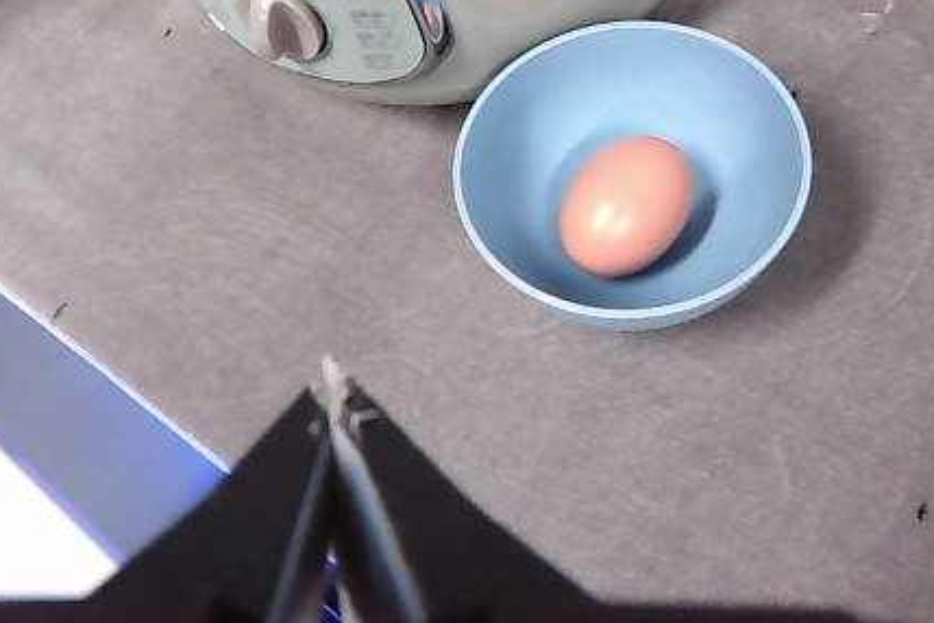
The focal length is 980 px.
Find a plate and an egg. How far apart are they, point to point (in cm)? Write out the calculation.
Plate: at (754, 114), depth ~ 35.7 cm
Egg: at (630, 205), depth ~ 35.6 cm
Gap in the image plane ~ 5.6 cm
Depth gap = 35.7 - 35.6 = 0.1 cm
Straight-line distance = sqrt(gap in the image plane**2 + depth gap**2) = sqrt(5.6**2 + 0.1**2) = 5.6 cm
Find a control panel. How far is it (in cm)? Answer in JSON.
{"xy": [318, 22], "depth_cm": 37.8}
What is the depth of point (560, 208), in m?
0.393
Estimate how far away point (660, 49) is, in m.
0.371
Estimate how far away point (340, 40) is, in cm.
38.3
